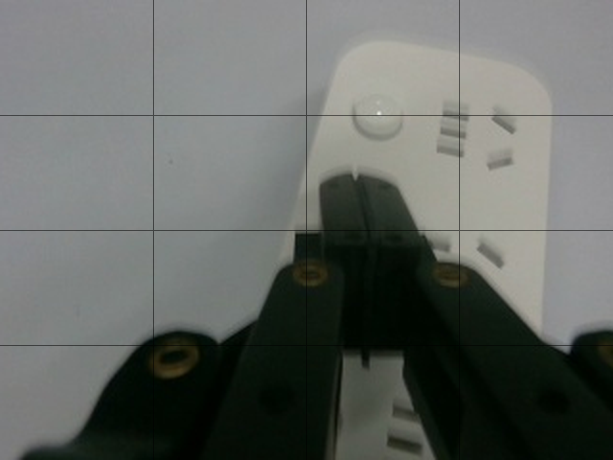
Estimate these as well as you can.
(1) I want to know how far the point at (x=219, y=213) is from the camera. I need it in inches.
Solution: Somewhere near 6 inches.
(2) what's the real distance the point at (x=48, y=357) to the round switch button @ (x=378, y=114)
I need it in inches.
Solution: Around 5 inches, point to point.
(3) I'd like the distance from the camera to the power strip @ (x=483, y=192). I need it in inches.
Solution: About 5 inches from the camera.
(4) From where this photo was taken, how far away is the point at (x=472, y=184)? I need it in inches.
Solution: Roughly 5 inches from the viewpoint.
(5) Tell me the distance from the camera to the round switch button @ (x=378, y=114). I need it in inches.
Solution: It's about 5 inches away.
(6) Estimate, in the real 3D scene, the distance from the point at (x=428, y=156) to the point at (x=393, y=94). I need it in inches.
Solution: Roughly 1 inch.
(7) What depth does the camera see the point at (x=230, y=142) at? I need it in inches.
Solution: 6 inches from the camera.
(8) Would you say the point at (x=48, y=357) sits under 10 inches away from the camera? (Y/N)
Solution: Y
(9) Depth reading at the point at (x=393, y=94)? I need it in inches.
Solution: About 5 inches.
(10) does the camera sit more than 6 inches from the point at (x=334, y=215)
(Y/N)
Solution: N
